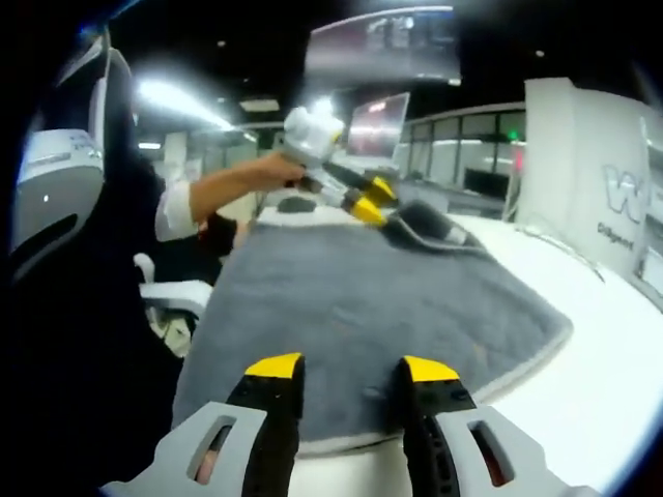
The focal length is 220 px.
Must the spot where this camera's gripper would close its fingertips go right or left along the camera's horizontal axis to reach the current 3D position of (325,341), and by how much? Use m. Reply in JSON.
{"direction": "left", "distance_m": 0.025}

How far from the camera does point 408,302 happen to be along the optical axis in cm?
18.8

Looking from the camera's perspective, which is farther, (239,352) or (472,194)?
(472,194)

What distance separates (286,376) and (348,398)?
0.132 feet

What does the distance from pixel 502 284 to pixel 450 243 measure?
0.318ft

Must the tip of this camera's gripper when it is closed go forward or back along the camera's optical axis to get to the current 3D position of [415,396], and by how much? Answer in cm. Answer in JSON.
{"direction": "back", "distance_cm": 5.4}

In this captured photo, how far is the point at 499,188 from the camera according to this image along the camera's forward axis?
2276mm

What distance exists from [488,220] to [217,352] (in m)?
0.918

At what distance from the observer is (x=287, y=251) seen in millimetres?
271

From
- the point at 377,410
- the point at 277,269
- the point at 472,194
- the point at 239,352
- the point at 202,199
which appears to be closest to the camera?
the point at 377,410

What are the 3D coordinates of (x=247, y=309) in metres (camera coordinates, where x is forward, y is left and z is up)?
(0.164, 0.081, -0.042)

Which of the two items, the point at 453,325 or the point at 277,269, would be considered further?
the point at 277,269

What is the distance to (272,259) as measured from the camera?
0.248m

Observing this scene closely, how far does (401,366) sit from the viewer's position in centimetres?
11.2

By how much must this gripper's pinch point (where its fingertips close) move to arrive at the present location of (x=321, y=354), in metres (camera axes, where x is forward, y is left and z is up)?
(0.003, 0.027, -0.006)

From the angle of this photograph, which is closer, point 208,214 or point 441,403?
point 441,403

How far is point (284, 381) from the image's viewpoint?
0.081 metres

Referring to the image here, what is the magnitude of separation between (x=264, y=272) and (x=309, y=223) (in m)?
0.245

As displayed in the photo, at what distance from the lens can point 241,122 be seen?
151.87 inches

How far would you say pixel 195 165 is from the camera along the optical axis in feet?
12.699

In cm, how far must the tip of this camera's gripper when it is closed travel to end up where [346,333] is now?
2.4

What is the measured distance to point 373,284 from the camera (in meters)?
0.213

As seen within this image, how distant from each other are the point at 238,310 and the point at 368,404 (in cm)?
12.4

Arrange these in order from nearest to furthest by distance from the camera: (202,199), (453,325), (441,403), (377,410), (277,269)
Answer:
(441,403) < (377,410) < (453,325) < (277,269) < (202,199)

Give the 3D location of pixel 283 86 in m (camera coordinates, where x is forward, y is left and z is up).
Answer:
(3.020, 1.158, 3.180)

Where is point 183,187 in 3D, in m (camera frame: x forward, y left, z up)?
(0.295, 0.285, 0.124)

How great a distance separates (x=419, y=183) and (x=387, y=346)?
8.399ft
